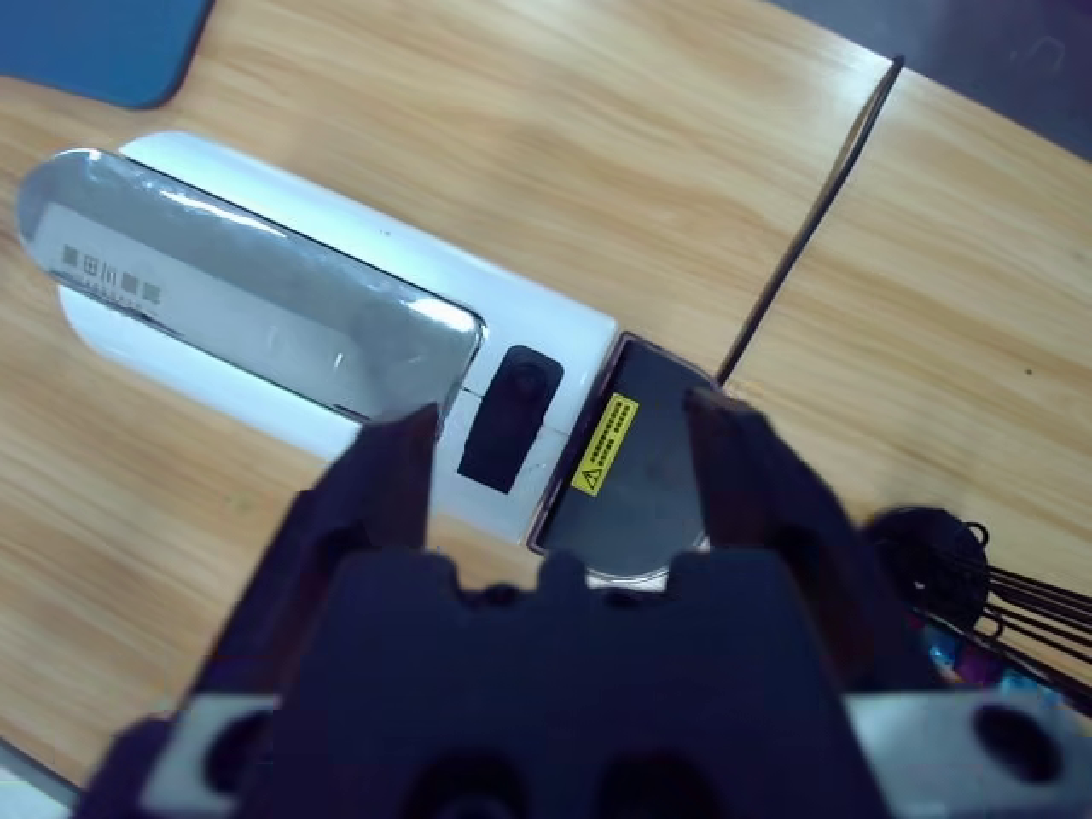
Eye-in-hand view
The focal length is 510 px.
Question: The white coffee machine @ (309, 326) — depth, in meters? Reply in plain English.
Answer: The depth of the white coffee machine @ (309, 326) is 0.169 m.

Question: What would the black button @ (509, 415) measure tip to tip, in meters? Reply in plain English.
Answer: Judging from the image, the black button @ (509, 415) is about 0.048 m long.

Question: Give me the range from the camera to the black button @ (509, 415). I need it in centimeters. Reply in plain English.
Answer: The depth of the black button @ (509, 415) is 16.7 cm.

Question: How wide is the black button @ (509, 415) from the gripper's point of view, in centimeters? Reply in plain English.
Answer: The physical width of the black button @ (509, 415) comes out to 2.1 cm.

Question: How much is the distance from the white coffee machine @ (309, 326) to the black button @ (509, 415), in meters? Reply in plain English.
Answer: The straight-line distance between the white coffee machine @ (309, 326) and the black button @ (509, 415) is 0.073 m.

